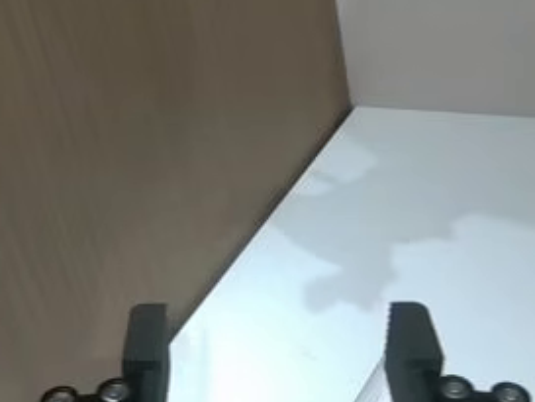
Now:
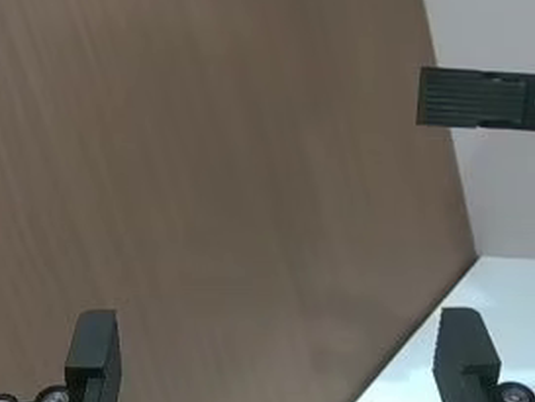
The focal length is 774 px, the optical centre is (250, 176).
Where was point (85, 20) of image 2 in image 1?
out of view
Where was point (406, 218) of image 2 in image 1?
[287, 68]
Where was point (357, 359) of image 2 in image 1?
[237, 220]
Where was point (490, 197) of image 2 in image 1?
[371, 45]
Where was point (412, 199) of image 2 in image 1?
[293, 46]
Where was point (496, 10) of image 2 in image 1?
out of view
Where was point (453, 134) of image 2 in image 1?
out of view
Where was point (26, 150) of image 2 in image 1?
out of view
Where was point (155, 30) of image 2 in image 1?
out of view
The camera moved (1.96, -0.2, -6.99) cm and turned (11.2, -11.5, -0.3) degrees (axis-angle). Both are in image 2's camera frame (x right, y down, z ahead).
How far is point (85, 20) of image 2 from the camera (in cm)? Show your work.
Same point in image 1: out of view, so can't triangulate
Estimated depth ≈ 44.4 cm
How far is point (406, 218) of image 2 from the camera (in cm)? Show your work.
Same point in image 1: (287, 68)
Lens distortion: small
Corrected for the turn = (287, 68) rotated by (-11.2, 11.5, 0.3) degrees = (446, 220)
Parallax in x = 446 − 406 = 40 px
Pixels from centre = 446 − 250 = 196 px
Depth = (focal length × move right − pixels from centre × move ahead) / parallax = (774 × 1.96 − 196 × (-6.99)) / 40 = (1517.04 − (-1370.04)) / 40 = 2887.08 / 40 = 72.2 cm
